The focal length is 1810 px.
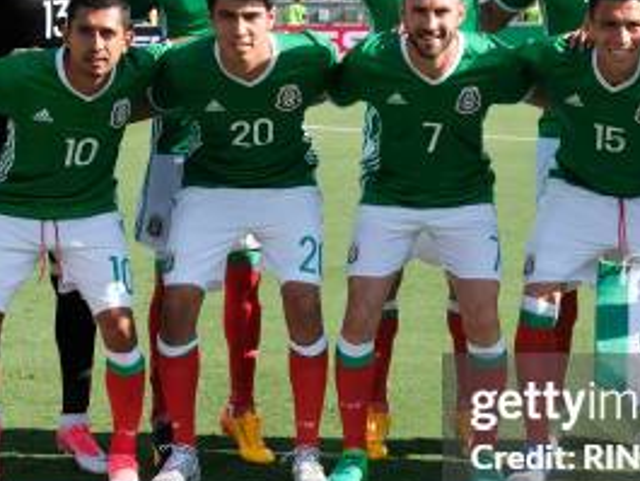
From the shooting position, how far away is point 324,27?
30.5 m

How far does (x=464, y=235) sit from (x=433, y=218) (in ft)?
0.48

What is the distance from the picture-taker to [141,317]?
11084 millimetres

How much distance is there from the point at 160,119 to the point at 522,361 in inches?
74.5

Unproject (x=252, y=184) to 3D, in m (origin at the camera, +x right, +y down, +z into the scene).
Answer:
(-0.28, -0.23, 7.59)

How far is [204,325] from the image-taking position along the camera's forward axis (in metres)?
10.9

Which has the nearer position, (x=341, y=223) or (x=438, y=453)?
(x=438, y=453)

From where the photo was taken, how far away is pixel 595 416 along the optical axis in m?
8.13

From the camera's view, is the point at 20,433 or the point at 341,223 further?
the point at 341,223

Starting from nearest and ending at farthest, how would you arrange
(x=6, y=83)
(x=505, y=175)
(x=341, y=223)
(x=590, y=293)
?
(x=6, y=83) → (x=590, y=293) → (x=341, y=223) → (x=505, y=175)

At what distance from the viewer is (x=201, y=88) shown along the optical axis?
740 centimetres

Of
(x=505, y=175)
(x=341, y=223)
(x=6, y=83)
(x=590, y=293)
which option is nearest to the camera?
(x=6, y=83)

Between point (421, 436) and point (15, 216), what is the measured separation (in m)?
2.16

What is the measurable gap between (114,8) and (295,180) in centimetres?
110

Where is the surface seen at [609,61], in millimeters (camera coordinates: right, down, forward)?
(1158, -714, 7262)

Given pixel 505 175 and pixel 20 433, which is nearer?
pixel 20 433

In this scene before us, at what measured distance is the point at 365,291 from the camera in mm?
7484

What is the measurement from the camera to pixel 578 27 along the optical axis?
8.03 metres

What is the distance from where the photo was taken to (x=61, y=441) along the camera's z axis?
26.1ft

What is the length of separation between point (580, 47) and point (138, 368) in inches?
87.4

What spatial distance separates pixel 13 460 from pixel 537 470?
89.8 inches

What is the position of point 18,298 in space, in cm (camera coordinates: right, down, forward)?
(-196, 38, 1174)

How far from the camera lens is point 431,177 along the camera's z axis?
294 inches
